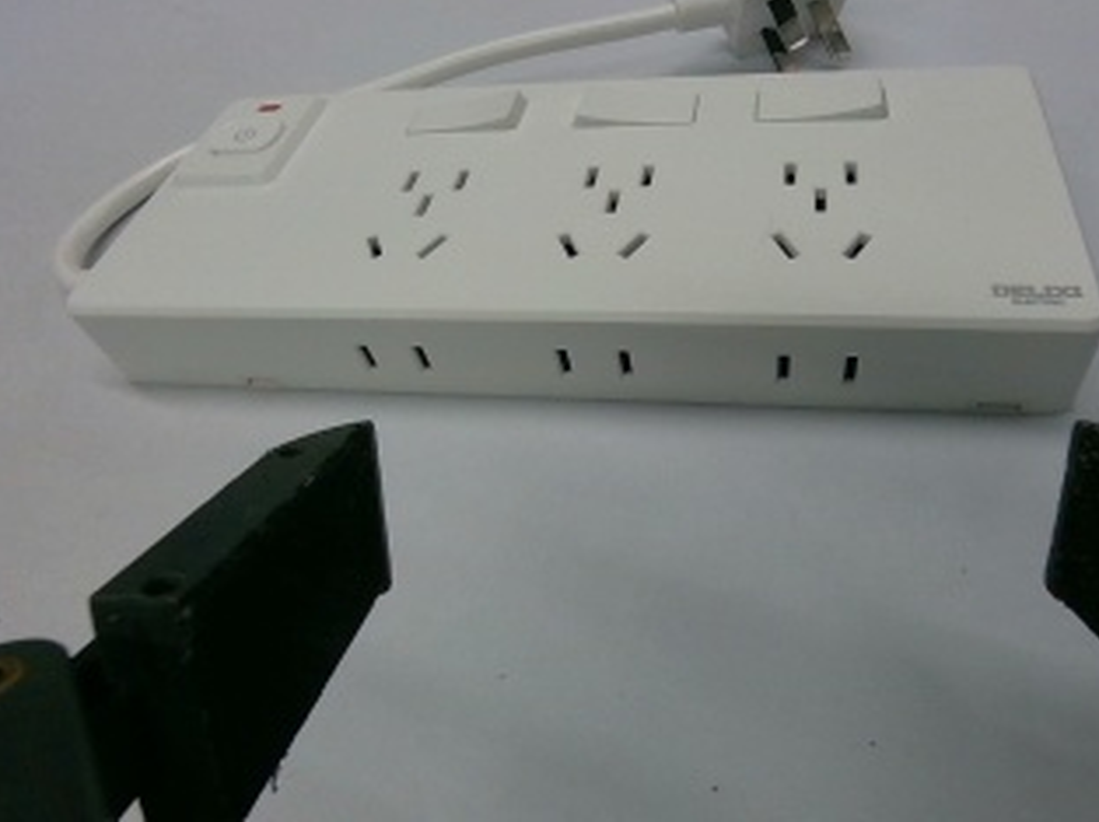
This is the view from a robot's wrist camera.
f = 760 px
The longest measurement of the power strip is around 8.3 inches.
